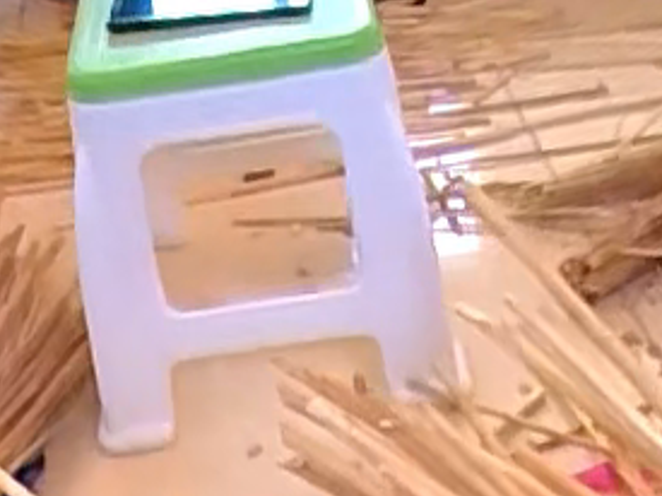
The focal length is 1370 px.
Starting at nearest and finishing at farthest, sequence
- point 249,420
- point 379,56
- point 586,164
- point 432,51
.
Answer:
1. point 379,56
2. point 249,420
3. point 586,164
4. point 432,51

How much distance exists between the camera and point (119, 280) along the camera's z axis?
3.790ft

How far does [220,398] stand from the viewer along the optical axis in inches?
46.01

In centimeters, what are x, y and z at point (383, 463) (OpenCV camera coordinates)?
(2.3, 9.3, 59.8)

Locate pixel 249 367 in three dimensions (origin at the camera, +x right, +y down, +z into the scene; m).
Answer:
(-0.068, 0.099, 1.144)

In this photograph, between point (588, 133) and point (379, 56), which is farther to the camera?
point (588, 133)

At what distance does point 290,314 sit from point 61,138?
0.598 meters

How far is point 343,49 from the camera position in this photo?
3.349 ft

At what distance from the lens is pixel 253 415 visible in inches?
45.36

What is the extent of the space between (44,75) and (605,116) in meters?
0.707

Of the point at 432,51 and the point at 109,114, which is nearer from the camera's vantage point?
the point at 109,114

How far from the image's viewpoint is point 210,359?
45.85 inches

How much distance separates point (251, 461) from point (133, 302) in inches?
6.60

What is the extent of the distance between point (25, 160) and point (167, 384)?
1.695 ft

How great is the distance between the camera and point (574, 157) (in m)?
1.511

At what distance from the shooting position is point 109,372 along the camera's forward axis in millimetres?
1208

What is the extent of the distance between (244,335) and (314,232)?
1.037 feet

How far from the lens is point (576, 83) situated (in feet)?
5.410

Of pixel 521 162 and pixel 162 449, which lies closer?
pixel 162 449

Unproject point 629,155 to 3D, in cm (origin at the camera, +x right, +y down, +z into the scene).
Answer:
(32.0, -9.9, 146.5)

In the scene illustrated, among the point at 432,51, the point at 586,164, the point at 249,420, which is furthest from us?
the point at 432,51

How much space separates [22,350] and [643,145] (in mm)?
703

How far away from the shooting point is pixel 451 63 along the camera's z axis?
1.681m
